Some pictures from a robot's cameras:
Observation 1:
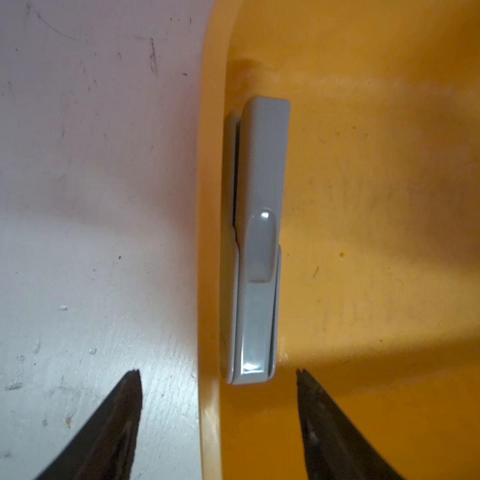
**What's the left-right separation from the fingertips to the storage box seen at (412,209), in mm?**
right: 143 mm

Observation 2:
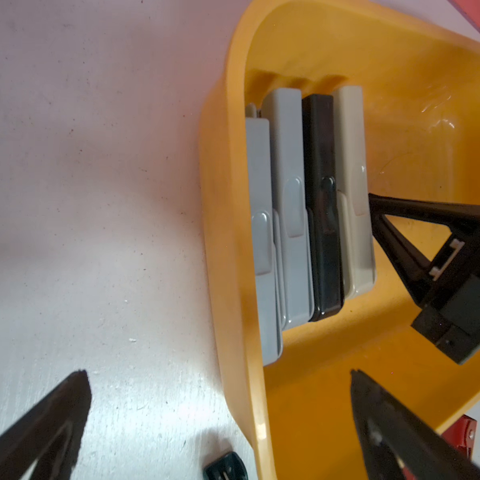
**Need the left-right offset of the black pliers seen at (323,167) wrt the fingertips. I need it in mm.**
right: 69 mm

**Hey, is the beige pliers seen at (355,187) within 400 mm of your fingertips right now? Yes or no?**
yes

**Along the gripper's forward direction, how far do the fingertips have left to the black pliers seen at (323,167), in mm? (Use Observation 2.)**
108 mm

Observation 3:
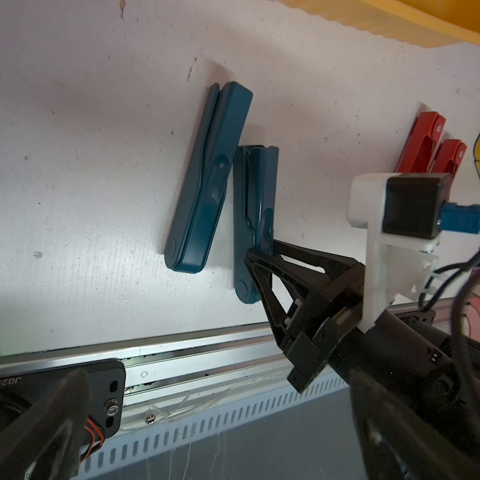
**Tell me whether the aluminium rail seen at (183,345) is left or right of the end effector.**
left

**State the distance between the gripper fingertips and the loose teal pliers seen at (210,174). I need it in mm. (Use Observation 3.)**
141 mm

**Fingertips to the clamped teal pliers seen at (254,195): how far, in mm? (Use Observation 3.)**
161 mm

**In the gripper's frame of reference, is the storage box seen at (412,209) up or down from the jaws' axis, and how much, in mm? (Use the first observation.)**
up: 16 mm

